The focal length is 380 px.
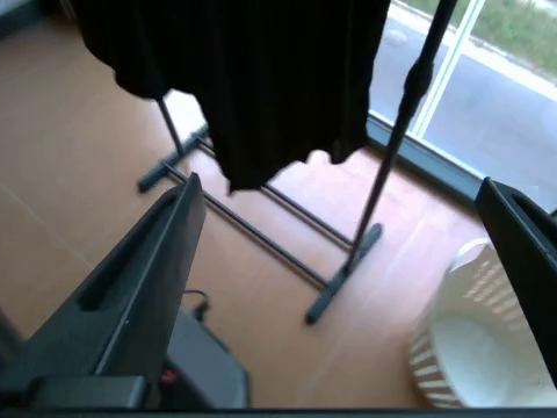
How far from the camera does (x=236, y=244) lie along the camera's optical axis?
3.986 feet

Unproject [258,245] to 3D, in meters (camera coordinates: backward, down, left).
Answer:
(-1.212, 0.118, 0.063)

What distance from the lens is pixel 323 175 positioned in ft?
4.390

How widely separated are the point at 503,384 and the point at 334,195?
0.745 meters

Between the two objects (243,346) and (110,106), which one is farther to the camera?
(110,106)

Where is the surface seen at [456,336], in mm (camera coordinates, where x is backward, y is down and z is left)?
(-1001, 356, -498)

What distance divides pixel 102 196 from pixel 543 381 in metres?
1.401

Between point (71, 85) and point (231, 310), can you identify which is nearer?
point (231, 310)

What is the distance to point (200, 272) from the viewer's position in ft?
3.868

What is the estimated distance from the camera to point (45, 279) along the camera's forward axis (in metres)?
1.178

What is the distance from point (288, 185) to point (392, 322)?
0.573 m

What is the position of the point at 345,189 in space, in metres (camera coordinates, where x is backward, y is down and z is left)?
(-1.306, -0.066, -0.236)

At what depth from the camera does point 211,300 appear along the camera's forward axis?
1136 millimetres

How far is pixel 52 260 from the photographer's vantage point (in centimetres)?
120.5

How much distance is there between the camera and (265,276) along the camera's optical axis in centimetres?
116.4

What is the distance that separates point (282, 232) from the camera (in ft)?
4.108

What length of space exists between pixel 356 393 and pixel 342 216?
0.541 metres

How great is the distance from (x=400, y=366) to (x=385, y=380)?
0.194 ft

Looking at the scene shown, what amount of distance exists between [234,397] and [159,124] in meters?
1.024

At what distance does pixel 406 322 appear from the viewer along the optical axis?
3.571 ft
